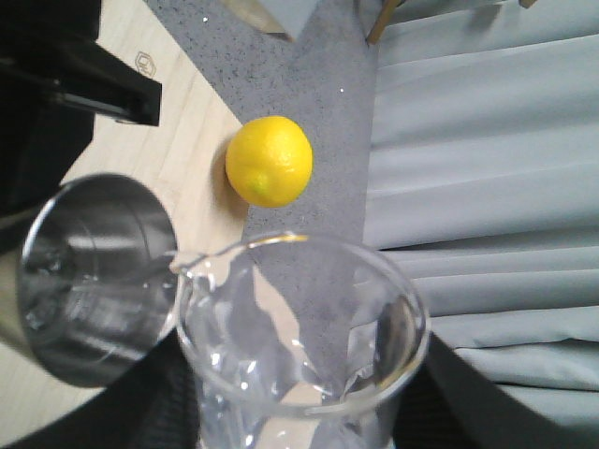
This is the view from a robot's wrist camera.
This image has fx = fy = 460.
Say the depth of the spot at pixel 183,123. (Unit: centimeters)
31.7 cm
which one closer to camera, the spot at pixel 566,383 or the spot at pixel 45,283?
the spot at pixel 45,283
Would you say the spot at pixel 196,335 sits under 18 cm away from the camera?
yes
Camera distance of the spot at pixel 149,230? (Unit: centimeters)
12.1 cm
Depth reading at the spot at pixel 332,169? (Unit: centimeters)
61.1 cm
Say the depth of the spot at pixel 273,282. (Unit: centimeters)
11.4 cm
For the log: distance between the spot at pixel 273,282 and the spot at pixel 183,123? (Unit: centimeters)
23.1 cm
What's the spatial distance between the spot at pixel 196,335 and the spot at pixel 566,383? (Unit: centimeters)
51.5 cm
